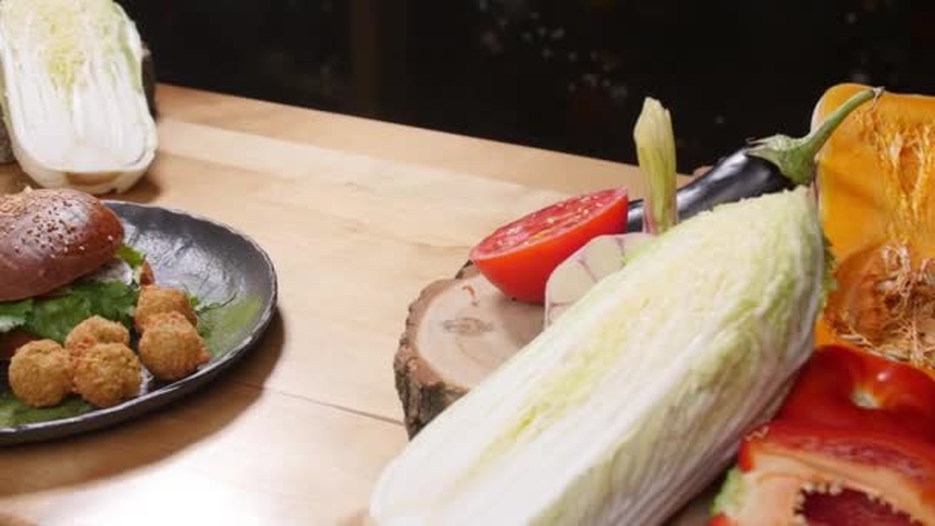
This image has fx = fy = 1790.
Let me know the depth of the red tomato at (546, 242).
86.4 centimetres.
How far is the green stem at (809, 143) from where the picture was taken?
87.2 centimetres.
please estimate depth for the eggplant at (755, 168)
90.6 centimetres.
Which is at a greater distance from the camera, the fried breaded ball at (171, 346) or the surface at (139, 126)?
The surface at (139, 126).
